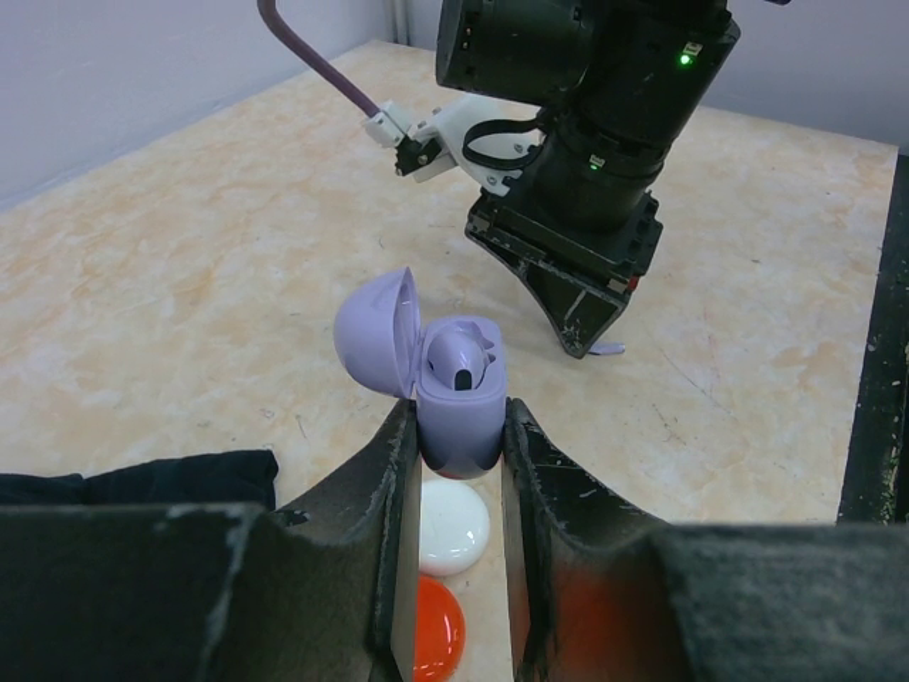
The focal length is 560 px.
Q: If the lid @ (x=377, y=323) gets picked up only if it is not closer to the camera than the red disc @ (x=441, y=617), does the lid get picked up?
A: no
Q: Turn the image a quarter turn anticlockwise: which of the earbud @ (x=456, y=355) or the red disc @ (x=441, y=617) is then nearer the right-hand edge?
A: the red disc
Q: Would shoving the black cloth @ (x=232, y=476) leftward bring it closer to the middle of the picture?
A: no
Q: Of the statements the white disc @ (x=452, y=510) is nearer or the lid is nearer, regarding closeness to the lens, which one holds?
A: the lid is nearer
